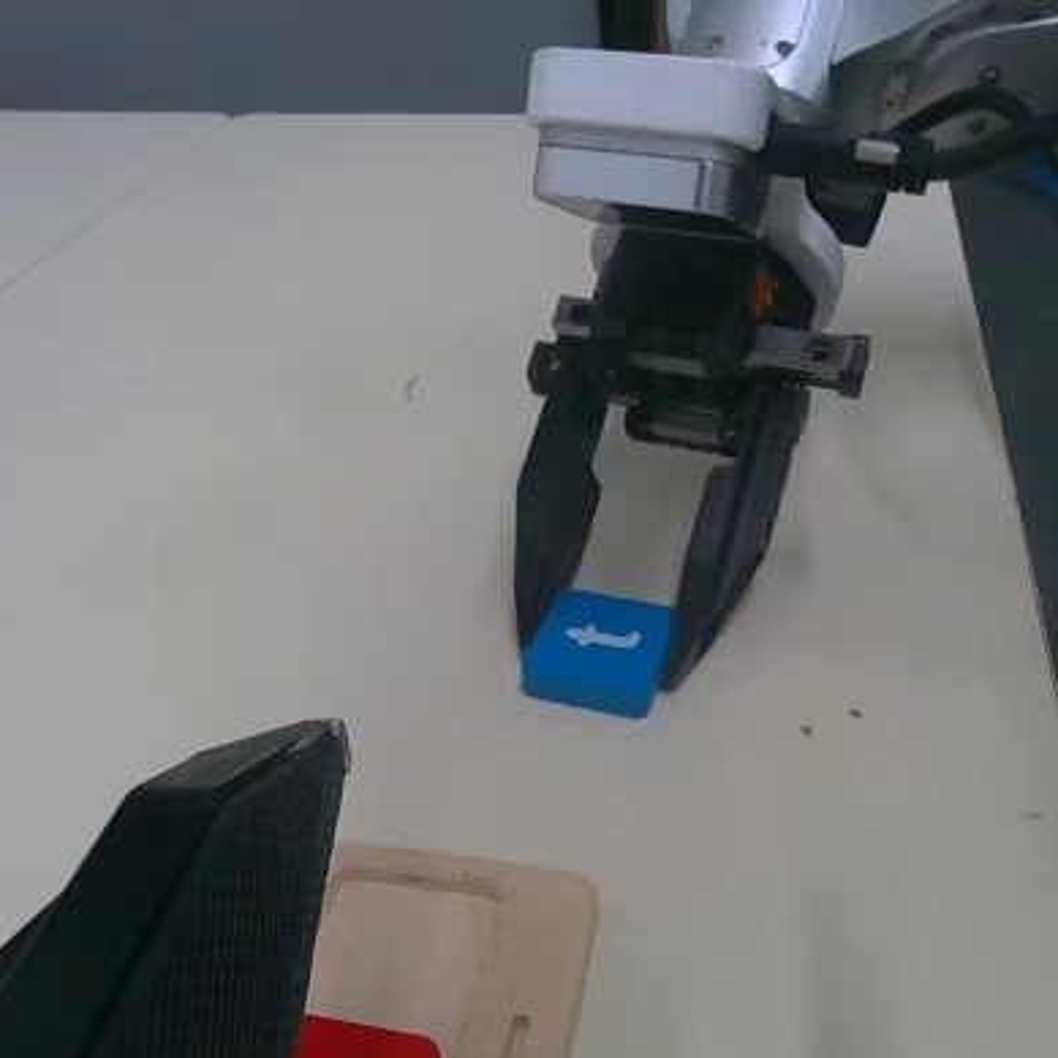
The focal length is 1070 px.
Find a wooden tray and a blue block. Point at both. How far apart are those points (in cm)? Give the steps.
Wooden tray: pixel (452, 950), depth: about 19.5 cm
Blue block: pixel (599, 651), depth: about 24.8 cm
Offset in the image plane: about 6.1 cm
Depth offset = 24.8 - 19.5 = 5.3 cm
Distance = sqrt(offset in the image plane^2 + depth offset^2) = sqrt(6.1^2 + 5.3^2) = 8.1 cm
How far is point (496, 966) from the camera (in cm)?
19.2
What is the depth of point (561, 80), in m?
0.20
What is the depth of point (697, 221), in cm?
21.7
